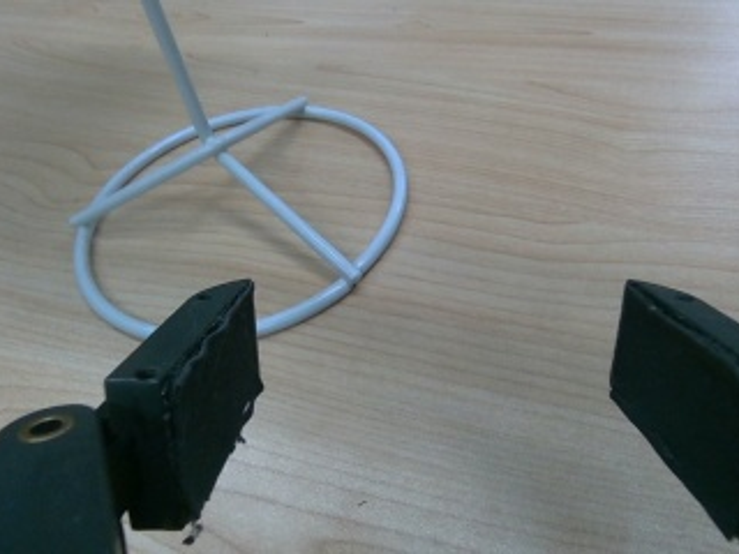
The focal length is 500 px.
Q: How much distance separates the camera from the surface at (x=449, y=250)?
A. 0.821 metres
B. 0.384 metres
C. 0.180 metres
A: C.
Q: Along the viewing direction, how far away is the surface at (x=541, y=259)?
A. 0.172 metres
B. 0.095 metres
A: A.
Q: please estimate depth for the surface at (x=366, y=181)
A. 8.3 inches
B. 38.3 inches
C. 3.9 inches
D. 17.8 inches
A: A.
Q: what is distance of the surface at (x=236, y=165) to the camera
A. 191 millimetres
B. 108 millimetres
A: A.
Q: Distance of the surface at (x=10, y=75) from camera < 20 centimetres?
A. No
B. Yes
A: A.
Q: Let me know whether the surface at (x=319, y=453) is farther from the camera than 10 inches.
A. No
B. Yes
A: A.
